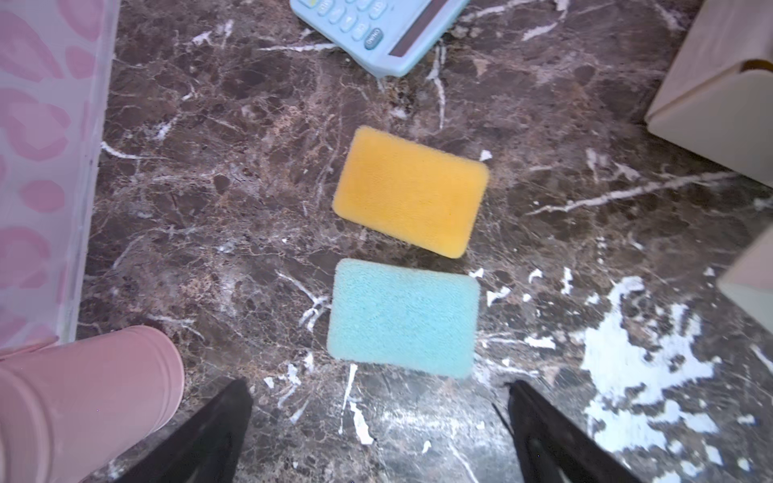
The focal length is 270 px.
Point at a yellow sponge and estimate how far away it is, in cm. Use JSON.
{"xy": [410, 190], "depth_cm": 20.7}
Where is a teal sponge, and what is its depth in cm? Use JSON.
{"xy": [404, 318], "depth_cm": 20.3}
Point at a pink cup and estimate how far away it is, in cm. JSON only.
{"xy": [83, 389], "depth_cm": 17.3}
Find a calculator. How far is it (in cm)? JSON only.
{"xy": [377, 29], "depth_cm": 21.7}
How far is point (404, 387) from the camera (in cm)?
22.6
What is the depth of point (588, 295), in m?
0.216
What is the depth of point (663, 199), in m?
0.215
